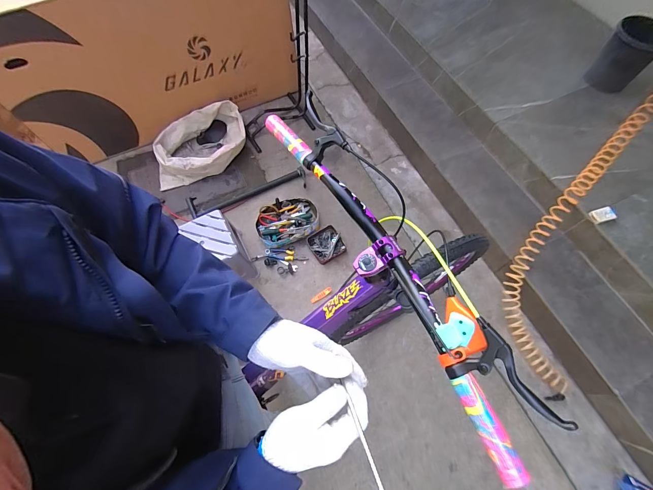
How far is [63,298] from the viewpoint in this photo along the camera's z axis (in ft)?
0.773

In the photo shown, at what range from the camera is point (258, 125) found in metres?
1.854

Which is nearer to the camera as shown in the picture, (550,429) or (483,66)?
(550,429)

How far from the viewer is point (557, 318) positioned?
1.266 metres

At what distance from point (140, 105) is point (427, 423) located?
78.04 inches

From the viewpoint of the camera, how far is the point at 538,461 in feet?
3.809

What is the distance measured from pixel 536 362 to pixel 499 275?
383 millimetres

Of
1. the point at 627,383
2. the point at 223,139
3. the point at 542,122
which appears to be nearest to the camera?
the point at 627,383

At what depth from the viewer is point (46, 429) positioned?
0.221 meters

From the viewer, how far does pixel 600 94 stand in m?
1.522

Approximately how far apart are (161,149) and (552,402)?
2141 mm

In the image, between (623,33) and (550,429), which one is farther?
(623,33)

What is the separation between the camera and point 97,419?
0.825ft

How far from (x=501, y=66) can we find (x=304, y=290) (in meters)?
1.533

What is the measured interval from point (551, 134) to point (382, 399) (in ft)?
4.573

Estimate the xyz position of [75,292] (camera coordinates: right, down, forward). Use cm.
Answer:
(-19.6, 3.7, 24.6)

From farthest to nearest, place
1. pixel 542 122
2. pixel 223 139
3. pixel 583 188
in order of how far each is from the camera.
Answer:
pixel 223 139, pixel 542 122, pixel 583 188

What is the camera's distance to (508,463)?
0.375 meters

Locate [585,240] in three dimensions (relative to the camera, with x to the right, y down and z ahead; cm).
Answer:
(108.0, -1.8, 130.9)

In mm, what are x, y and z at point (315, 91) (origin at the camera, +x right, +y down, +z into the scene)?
(-74, -985, 2018)

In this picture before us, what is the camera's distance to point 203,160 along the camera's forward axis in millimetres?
1643

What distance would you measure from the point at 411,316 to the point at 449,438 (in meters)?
0.469

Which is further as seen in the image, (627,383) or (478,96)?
(478,96)
